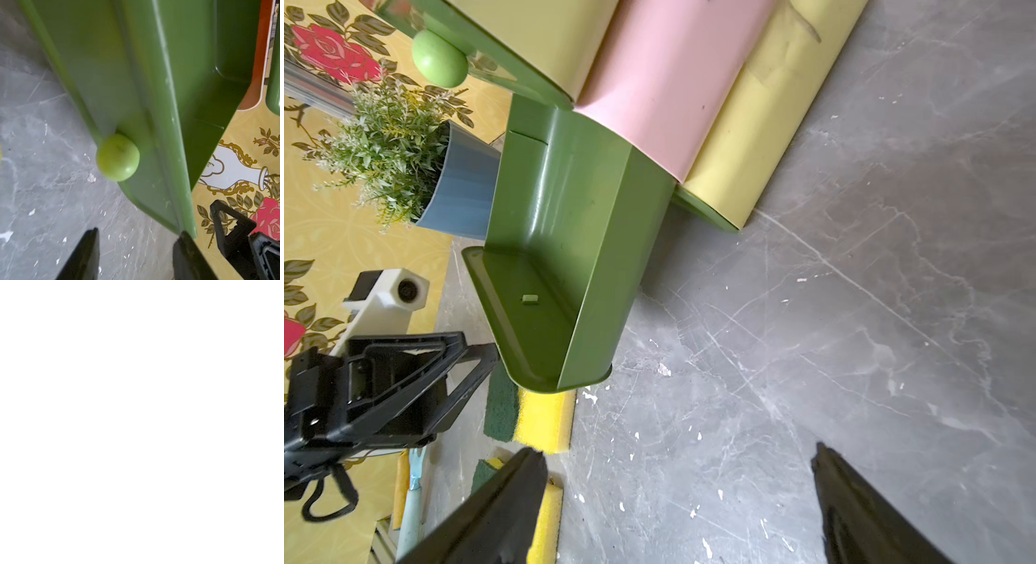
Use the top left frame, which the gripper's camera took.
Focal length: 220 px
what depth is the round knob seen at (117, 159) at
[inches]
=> 4.4
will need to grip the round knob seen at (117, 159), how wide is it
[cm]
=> 2.3
